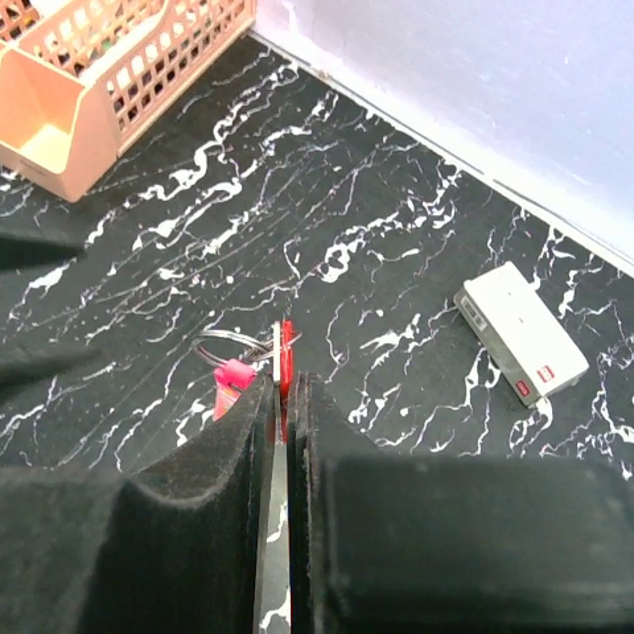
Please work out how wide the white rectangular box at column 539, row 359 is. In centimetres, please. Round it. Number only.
6
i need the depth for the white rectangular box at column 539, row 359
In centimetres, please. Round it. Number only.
42
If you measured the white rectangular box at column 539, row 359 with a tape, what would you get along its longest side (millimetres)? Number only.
114
